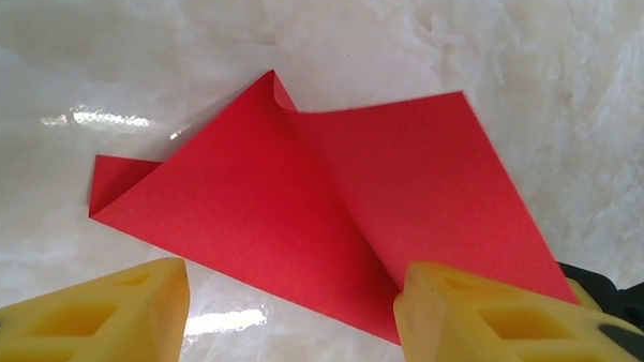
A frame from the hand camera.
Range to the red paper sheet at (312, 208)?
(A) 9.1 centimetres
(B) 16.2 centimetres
B
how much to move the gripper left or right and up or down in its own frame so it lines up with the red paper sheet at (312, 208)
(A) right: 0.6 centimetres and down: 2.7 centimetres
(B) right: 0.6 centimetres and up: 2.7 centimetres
A
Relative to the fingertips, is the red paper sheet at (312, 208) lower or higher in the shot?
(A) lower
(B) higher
B
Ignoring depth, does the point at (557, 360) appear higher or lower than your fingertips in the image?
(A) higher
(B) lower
B
